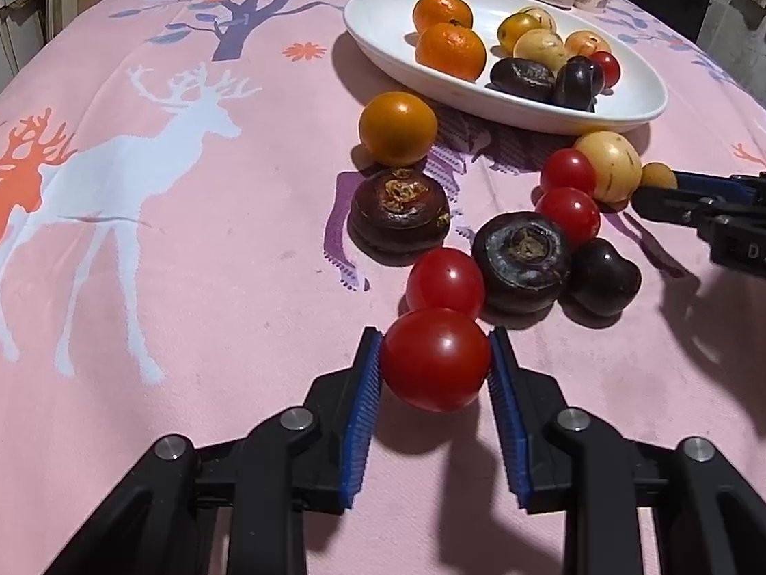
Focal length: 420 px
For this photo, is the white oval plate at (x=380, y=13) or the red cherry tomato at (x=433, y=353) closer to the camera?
It looks like the red cherry tomato is nearer.
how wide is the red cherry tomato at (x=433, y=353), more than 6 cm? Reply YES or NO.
NO.
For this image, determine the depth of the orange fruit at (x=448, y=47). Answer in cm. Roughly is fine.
Depth: 24 cm.
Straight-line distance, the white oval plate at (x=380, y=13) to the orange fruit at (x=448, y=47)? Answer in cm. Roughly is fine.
Just about 11 cm.
